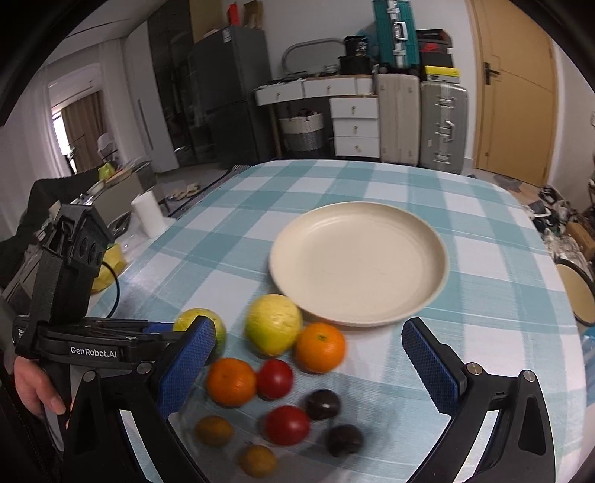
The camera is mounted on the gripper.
[INFO] pixel of the cream plate: [359, 262]
[INFO] less depth (the spot at pixel [325, 350] vs the table at [483, 242]): The spot at pixel [325, 350]
[INFO] the white paper roll z-depth: 50 cm
